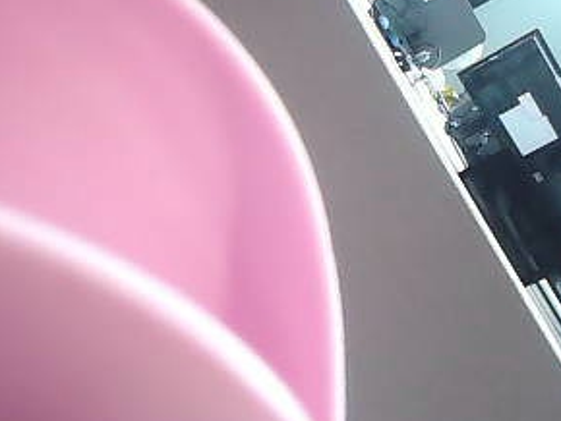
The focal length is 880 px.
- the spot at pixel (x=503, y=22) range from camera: 4.72 m
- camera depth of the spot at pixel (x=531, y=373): 0.50 m
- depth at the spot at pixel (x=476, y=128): 3.47 m
